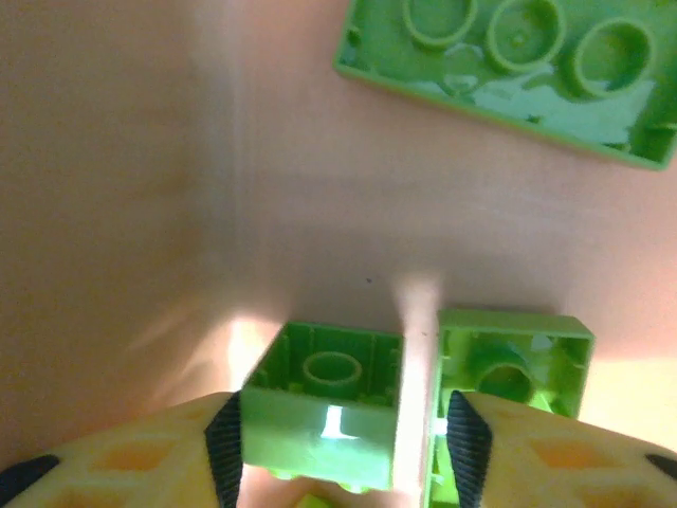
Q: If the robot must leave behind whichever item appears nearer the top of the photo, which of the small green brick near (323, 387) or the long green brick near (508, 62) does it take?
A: The small green brick
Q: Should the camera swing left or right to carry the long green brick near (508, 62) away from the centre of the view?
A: Left
